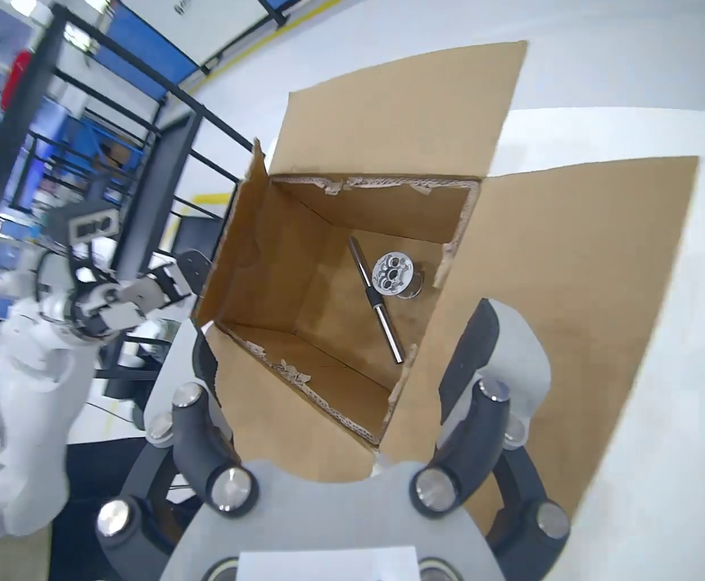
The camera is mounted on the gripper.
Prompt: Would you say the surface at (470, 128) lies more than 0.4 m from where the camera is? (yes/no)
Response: no

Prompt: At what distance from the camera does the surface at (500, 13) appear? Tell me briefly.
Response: That's 1.104 m.

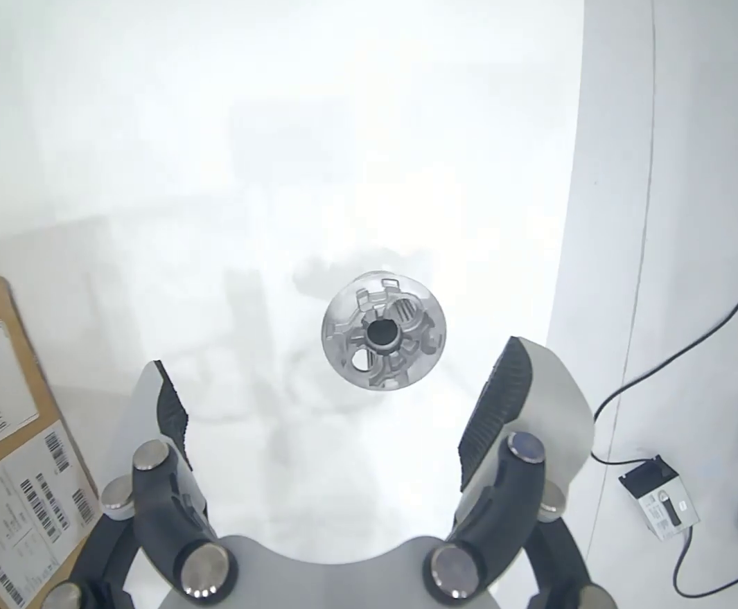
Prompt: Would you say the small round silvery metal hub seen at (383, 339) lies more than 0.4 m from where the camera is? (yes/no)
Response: no

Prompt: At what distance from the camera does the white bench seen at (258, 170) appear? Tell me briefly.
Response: That's 0.183 m.

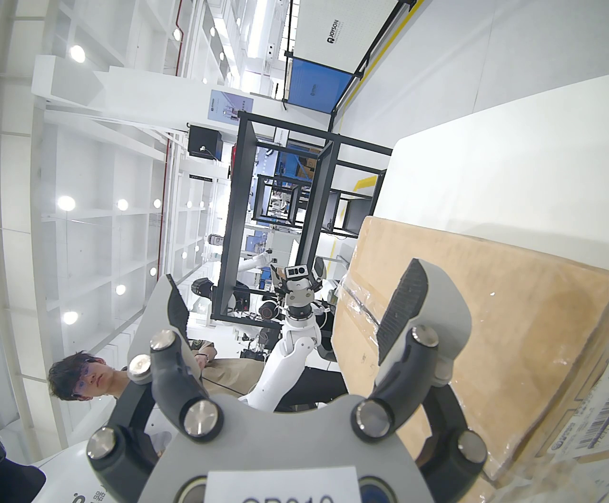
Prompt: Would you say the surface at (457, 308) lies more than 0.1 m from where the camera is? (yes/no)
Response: no

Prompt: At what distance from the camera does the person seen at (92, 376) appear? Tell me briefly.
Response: That's 0.820 m.

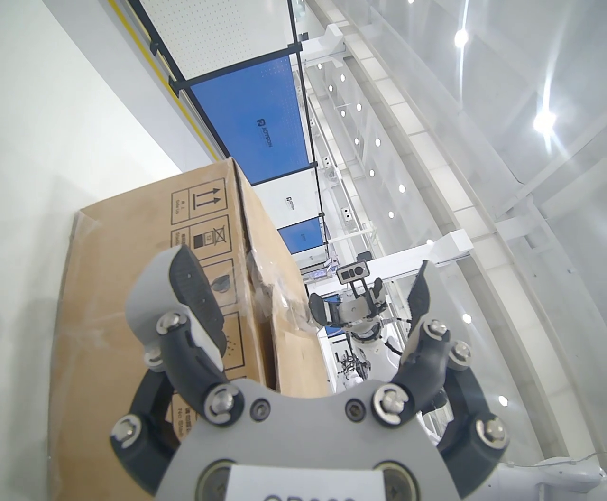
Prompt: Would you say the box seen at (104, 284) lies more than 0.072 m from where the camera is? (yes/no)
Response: yes

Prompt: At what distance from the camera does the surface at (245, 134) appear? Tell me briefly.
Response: That's 2.495 m.

